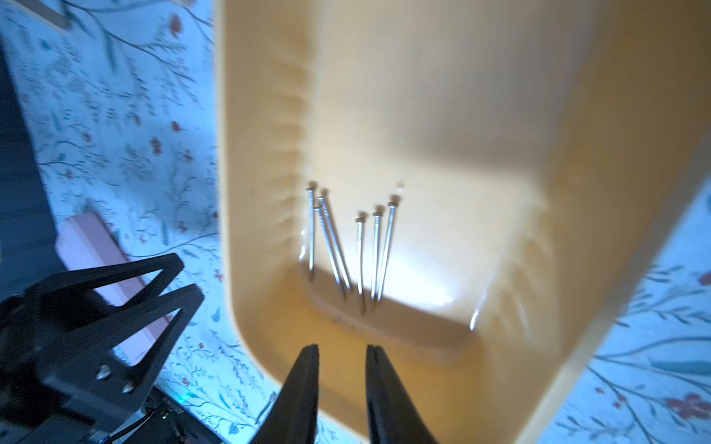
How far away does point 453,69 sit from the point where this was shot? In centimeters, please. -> 12.7cm
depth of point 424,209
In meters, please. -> 0.153m
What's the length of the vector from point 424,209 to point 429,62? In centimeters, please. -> 7.5cm
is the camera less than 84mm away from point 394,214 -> no
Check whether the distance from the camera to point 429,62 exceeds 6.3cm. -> yes
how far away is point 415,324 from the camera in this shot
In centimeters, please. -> 17.6cm
